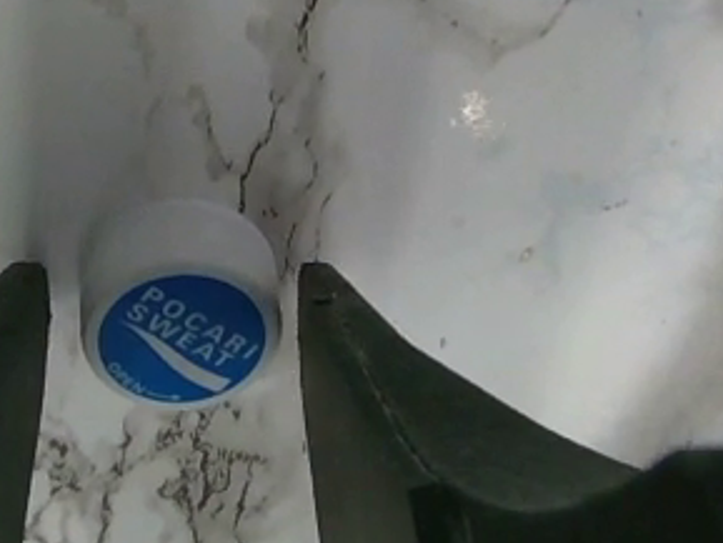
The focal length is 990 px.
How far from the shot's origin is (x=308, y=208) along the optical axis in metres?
0.151

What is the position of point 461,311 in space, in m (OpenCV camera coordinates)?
(0.016, 0.006, 0.170)

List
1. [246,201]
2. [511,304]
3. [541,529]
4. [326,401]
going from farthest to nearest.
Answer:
[511,304] > [246,201] > [326,401] > [541,529]

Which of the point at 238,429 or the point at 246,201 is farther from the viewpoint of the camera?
the point at 238,429

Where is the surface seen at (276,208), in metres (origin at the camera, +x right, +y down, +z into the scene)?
(-0.013, -0.010, 0.150)

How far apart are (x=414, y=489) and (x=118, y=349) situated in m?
0.081

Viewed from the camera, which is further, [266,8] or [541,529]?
[266,8]

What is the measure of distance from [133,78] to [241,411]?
0.221 ft

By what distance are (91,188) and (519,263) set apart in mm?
70

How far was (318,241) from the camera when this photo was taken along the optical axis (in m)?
0.155

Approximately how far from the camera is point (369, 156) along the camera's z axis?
147 mm

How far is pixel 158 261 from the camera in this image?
0.136 m

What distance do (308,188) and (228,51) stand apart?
0.086 ft

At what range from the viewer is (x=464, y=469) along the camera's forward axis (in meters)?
0.077

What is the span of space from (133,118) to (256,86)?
18 millimetres

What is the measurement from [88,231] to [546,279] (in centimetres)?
7.5

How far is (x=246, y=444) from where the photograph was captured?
180mm

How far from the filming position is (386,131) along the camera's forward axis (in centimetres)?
14.5

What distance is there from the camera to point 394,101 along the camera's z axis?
5.61 inches

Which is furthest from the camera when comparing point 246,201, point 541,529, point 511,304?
point 511,304

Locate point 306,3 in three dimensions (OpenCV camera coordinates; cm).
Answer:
(-0.7, -3.6, 13.0)

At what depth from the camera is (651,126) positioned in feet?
0.507
